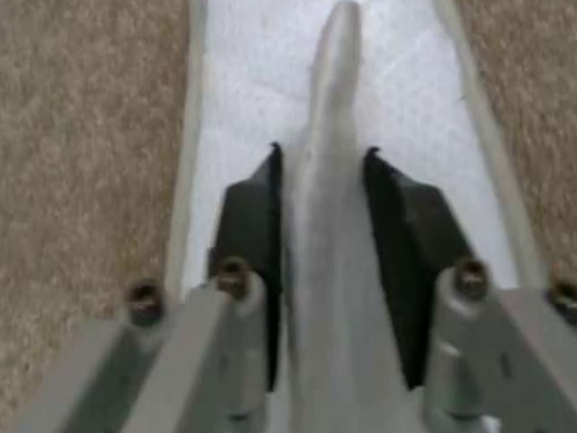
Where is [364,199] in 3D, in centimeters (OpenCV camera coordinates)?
(2.4, -0.4, 13.6)

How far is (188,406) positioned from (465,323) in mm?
50

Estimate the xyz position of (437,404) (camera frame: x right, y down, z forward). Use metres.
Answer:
(0.030, 0.028, 0.087)

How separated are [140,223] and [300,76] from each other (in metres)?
0.069

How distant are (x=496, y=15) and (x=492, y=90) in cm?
2.1

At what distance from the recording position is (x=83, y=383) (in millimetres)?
67

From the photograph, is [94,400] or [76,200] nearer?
[94,400]

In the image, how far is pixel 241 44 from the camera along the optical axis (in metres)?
0.157

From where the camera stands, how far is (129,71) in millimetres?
168

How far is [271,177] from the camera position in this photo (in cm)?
11.1

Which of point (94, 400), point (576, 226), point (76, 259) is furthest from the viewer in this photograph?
point (76, 259)

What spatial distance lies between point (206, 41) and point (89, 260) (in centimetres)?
7.6

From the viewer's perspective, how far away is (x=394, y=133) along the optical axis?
0.452ft

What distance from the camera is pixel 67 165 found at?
16.3cm

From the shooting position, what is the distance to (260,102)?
14.9 centimetres

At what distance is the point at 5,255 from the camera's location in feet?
0.521

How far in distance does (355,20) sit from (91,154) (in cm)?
10.5

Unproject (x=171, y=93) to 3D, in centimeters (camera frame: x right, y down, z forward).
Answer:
(-4.5, -3.6, 16.4)

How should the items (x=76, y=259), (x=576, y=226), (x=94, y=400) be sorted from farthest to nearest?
(x=76, y=259), (x=576, y=226), (x=94, y=400)

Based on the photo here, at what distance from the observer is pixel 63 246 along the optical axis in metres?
0.156

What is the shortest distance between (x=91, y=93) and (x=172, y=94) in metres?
0.034

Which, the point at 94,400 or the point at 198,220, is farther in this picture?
the point at 198,220

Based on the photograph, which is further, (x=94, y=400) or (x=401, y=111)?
(x=401, y=111)
